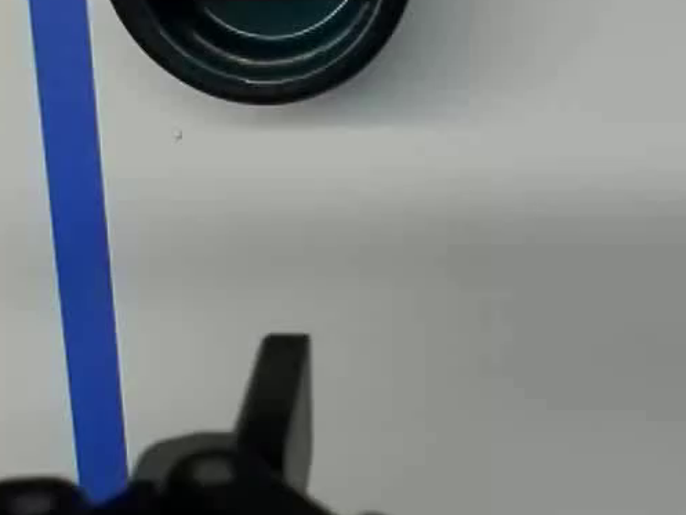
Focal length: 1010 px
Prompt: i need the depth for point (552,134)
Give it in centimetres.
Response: Somewhere near 43.9 cm.

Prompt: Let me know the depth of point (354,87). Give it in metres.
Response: 0.434 m, roughly.

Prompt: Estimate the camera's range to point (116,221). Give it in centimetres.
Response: The depth is 45.3 cm.

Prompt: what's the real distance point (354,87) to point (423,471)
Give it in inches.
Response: I'd say 7.4 in.

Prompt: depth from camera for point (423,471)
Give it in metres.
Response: It's 0.491 m away.

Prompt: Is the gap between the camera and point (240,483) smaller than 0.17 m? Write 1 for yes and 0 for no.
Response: 1

